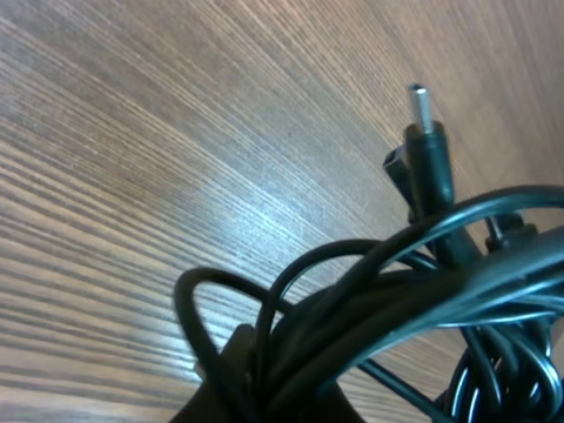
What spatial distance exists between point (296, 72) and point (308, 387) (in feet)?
0.656

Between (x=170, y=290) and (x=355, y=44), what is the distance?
0.194m

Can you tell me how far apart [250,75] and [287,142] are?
0.048 m

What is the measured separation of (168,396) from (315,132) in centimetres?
20.5

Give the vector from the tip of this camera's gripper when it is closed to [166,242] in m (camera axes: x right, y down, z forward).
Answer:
(-0.064, -0.016, 0.125)

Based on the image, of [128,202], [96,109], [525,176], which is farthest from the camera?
[525,176]

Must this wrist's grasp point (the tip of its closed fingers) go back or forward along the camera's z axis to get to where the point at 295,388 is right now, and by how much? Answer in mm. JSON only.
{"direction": "back", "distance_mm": 30}

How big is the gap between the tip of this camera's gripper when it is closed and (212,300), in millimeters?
164

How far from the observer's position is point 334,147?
263mm

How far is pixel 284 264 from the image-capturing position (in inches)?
10.79

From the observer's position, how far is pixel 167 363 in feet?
0.813

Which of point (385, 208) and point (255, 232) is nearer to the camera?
point (255, 232)

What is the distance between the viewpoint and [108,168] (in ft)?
0.622

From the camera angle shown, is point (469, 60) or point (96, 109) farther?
point (469, 60)

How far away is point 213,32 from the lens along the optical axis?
19.5cm

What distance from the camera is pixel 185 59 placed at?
19.2 cm

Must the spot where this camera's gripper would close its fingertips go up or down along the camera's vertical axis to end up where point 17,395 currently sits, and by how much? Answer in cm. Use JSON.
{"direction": "down", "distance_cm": 6.6}

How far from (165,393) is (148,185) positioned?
0.483ft

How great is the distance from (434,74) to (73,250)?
0.275 m

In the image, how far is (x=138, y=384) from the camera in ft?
0.793

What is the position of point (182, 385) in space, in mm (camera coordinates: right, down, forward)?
(-69, 121, 261)

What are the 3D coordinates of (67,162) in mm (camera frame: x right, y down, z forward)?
(-102, -23, 179)

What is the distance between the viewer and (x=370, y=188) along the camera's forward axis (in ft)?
0.971

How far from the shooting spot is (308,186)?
262mm

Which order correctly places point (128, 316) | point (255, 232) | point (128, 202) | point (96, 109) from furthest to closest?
point (255, 232), point (128, 316), point (128, 202), point (96, 109)

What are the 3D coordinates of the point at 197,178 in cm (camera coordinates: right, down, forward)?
(-4.8, -1.9, 21.7)

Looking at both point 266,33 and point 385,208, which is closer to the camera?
point 266,33
